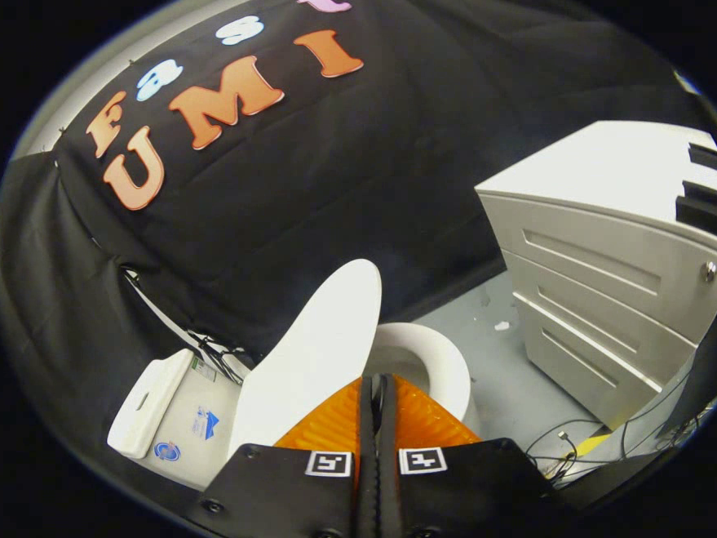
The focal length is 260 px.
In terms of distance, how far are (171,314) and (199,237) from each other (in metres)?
0.69

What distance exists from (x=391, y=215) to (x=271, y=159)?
632 mm

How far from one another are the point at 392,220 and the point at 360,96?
705 mm

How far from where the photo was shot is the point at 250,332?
4.793 feet

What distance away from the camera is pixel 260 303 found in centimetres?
134.7

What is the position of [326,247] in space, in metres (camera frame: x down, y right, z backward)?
(-0.116, -0.153, -1.253)

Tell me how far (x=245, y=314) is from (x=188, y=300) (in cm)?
39.6

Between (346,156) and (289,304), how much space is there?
90.4 centimetres

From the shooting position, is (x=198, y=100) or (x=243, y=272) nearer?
(x=198, y=100)

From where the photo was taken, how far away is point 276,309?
1.38 metres

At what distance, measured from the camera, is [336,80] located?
85.2 cm

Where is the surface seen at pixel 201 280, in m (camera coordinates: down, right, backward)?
(0.072, -0.837, -1.212)

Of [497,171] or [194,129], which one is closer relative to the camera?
[194,129]

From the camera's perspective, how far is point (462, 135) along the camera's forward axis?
1.06 metres

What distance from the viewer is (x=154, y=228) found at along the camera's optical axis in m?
1.00

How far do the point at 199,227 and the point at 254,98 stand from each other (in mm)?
719

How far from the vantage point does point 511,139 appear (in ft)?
3.50

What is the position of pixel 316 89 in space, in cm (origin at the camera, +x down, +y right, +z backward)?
(-88.4, -19.8, -86.2)

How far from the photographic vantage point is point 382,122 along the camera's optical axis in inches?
39.10

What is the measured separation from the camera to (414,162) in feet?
3.65
